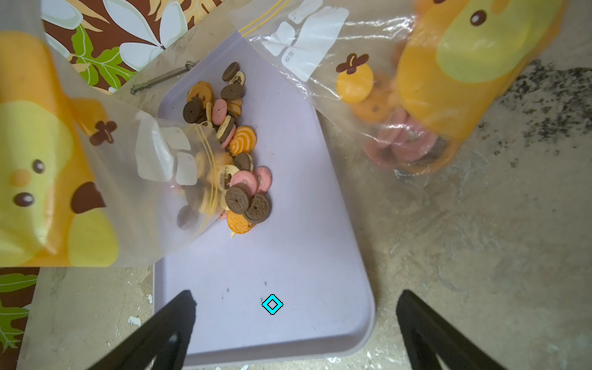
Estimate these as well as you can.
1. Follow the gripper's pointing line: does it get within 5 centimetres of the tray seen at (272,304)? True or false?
False
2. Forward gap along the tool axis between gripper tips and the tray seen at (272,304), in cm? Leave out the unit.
6.7
